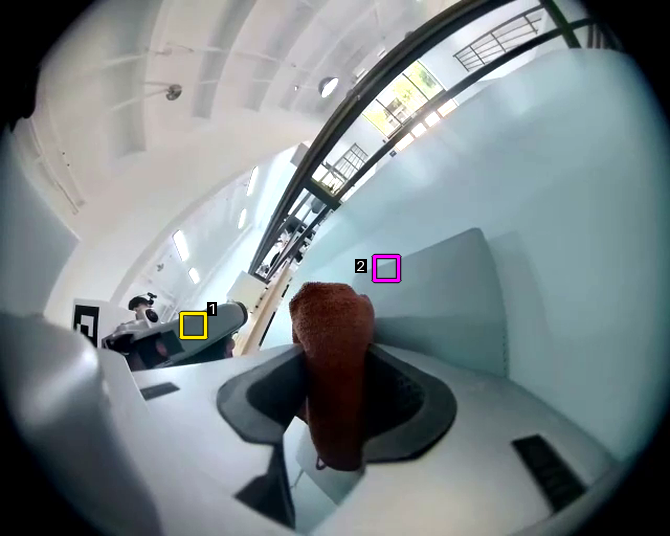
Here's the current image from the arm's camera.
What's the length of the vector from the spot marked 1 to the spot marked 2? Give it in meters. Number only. 0.189
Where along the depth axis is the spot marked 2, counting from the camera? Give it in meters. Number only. 0.166
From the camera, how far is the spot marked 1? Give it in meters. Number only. 0.097
